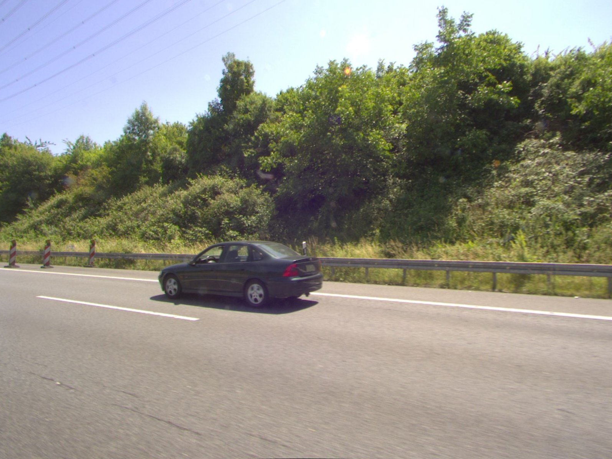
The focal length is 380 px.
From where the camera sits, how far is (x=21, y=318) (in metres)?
7.09

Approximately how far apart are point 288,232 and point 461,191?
8662 mm

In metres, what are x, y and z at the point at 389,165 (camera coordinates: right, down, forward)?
(4.11, -3.06, 18.69)

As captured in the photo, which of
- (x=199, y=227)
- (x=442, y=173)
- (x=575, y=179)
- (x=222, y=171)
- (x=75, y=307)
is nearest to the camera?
(x=75, y=307)

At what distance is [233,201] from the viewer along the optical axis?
21572 millimetres

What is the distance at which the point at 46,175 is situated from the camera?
4112 cm

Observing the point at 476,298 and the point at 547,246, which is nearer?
the point at 476,298

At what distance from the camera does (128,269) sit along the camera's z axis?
18.5 meters

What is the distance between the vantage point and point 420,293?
10.4 meters

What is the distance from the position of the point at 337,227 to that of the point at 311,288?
11407 mm

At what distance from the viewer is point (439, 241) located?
1481 cm

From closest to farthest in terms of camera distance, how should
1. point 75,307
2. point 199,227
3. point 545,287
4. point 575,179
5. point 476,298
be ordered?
point 75,307, point 476,298, point 545,287, point 575,179, point 199,227

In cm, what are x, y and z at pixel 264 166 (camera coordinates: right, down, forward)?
(-271, -390, 2437)

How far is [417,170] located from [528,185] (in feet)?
19.4

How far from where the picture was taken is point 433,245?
14788 mm

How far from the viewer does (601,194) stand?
1400 cm

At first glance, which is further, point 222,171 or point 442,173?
point 222,171

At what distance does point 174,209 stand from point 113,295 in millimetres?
14672

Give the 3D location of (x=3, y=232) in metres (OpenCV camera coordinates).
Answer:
(-29.48, 0.28, 36.24)

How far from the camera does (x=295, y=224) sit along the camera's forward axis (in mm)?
20645

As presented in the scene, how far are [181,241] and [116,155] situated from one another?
21254 millimetres

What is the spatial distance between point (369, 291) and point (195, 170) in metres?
23.8

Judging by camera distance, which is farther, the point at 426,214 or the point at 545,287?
the point at 426,214
